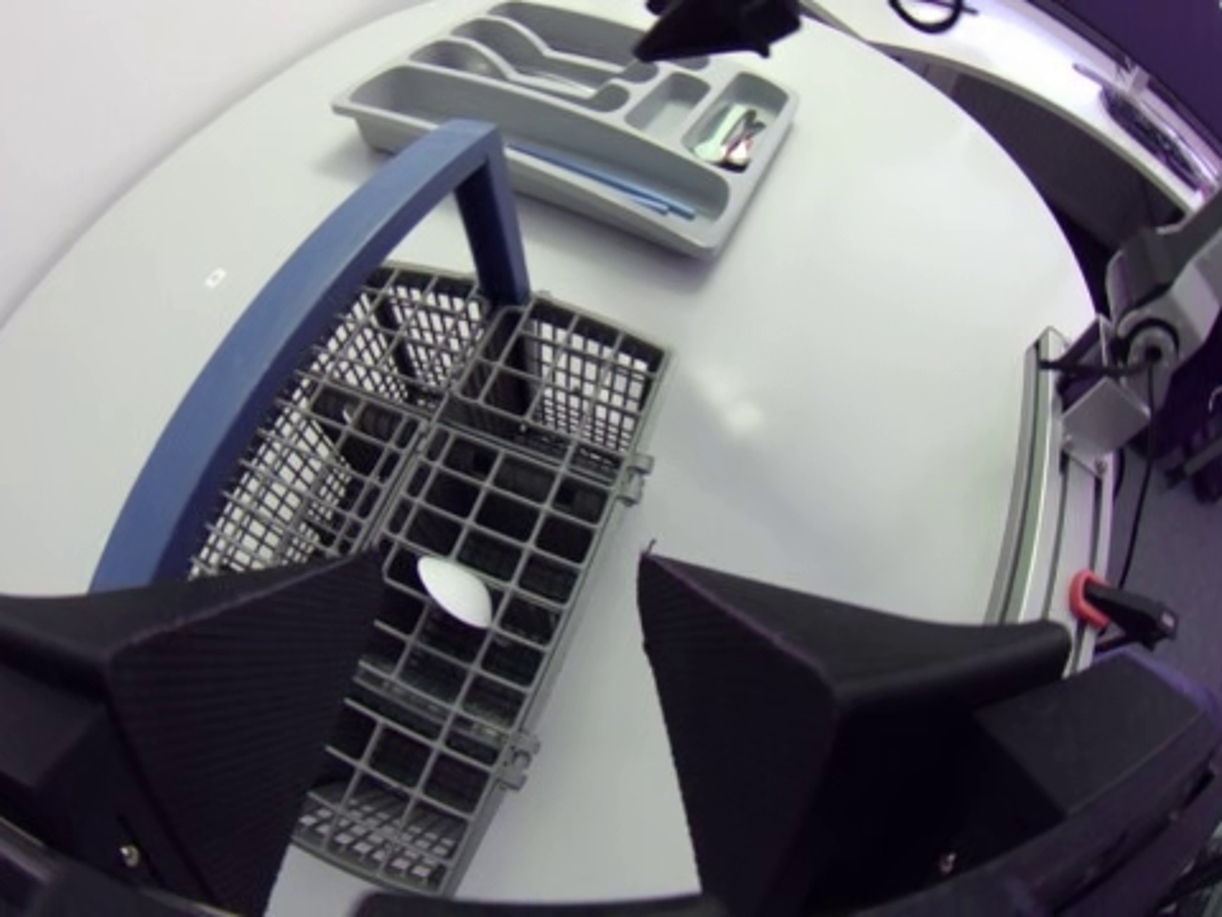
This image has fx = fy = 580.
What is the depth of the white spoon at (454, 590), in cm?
16.4
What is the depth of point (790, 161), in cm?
46.0
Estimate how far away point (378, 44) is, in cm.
61.4
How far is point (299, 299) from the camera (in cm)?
10.7
